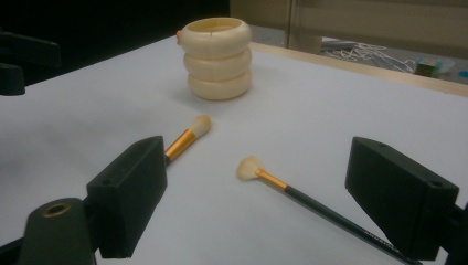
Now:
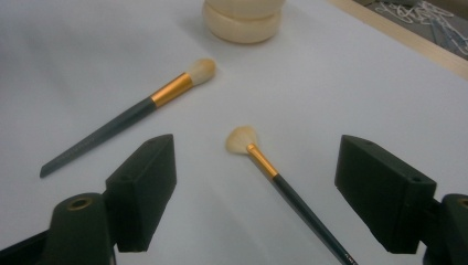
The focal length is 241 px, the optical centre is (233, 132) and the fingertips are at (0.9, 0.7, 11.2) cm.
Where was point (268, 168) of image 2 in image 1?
[278, 183]
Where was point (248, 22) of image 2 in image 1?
[227, 82]
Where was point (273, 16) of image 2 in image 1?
[245, 73]
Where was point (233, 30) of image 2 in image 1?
[216, 90]
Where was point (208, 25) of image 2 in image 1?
[194, 92]
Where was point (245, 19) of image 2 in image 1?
[224, 80]
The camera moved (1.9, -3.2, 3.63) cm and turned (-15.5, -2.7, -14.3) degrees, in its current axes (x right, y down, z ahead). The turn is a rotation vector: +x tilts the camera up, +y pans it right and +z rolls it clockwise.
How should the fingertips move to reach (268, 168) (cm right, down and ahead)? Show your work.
Same point in image 1: (278, 183)
Lens distortion: small
Without the rotation = (278, 183) rotated by (15.5, 2.7, 14.3) degrees = (283, 129)
Parallax in y = 129 - 168 = -39 px
Pixels from centre = 129 - 132 = -3 px
Depth = (focal length * move down - pixels from centre * move ahead) / parallax = (241 * (-3.2) - (-3) * 3.63) / (-39) = (-771.2 - (-10.89)) / (-39) = -760.31 / (-39) = 19.5 cm
Right of the camera = (x - centre x) * depth / focal length = (268 - 233) * 19.5 / 241 = 2.8 cm
Down from the camera = (y - centre y) * depth / focal length = (168 - 132) * 19.5 / 241 = 2.9 cm
From the fingertips = (right, down, depth) - fingertips = (2.8, 2.9, 19.5) - (0.9, 0.7, 11.2) = (1.9, 2.2, 8.3) cm
Between the fingers? no
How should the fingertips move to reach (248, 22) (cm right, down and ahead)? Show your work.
Same point in image 1: (227, 82)
Lens distortion: small, but the shift is too small to rely on once the turn is undone
Estimated depth ≈ 27.5 cm
Right of the camera = (x - centre x) * depth / focal length = (248 - 233) * 27.5 / 241 = 1.7 cm
Down from the camera = (y - centre y) * depth / focal length = (22 - 132) * 27.5 / 241 = -12.6 cm
From the fingertips = (right, down, depth) - fingertips = (1.7, -12.6, 27.5) - (0.9, 0.7, 11.2) = (0.8, -13.3, 16.3) cm
Between the fingers? no
